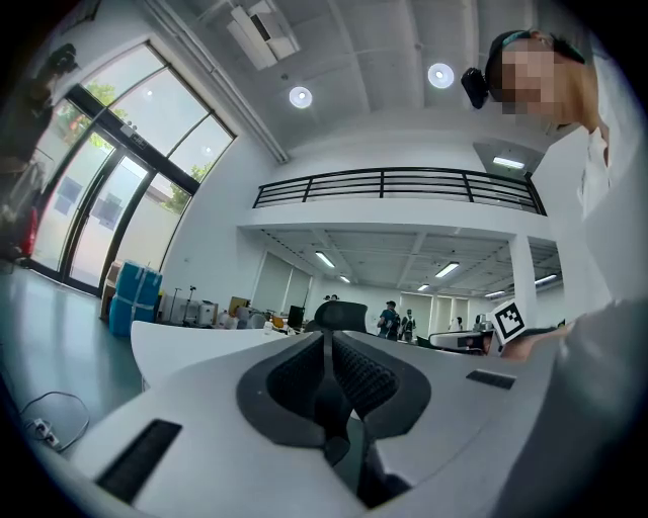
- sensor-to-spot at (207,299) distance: 270 cm
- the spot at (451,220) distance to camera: 167 cm
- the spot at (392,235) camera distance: 272 cm
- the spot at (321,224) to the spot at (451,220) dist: 190 cm
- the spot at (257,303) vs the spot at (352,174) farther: the spot at (257,303)
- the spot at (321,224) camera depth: 244 cm
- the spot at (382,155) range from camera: 270 cm
